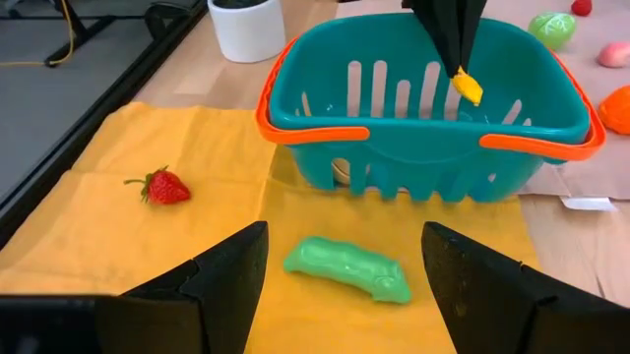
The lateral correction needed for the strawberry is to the left.
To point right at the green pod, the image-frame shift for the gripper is down.
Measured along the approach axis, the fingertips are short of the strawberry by 6.3 inches.
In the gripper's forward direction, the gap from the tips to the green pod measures 3.3 inches.
